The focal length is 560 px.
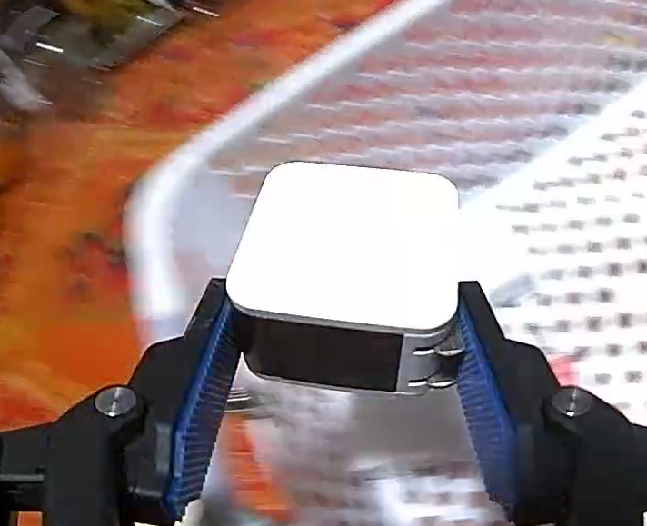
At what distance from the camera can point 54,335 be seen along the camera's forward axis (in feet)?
1.305

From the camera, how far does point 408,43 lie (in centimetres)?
20.9

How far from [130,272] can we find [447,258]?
1.079 ft

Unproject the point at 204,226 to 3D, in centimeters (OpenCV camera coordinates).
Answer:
(-4.8, -1.4, 22.1)

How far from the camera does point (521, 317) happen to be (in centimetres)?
24.3

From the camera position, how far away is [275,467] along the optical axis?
175 mm

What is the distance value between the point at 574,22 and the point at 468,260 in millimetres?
123

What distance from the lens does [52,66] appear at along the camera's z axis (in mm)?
498

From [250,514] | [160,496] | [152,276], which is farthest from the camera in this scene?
[152,276]

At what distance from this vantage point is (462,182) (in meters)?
0.272

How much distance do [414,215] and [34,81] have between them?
2.021ft

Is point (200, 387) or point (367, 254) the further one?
point (367, 254)

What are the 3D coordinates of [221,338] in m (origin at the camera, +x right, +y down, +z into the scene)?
(-0.019, 0.014, 0.102)

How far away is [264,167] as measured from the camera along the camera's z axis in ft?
0.749

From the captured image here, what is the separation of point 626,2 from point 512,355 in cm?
22.5

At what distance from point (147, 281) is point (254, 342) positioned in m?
0.091

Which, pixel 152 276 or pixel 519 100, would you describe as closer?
pixel 152 276

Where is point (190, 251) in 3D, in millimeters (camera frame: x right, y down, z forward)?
(-50, -4, 209)

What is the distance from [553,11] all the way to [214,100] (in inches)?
12.12

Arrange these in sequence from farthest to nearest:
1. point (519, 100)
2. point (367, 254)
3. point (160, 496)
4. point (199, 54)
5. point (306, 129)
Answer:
point (199, 54) → point (519, 100) → point (306, 129) → point (367, 254) → point (160, 496)

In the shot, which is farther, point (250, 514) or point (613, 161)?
point (613, 161)

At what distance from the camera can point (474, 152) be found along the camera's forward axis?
0.260 metres

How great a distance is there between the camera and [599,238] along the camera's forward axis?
242 millimetres
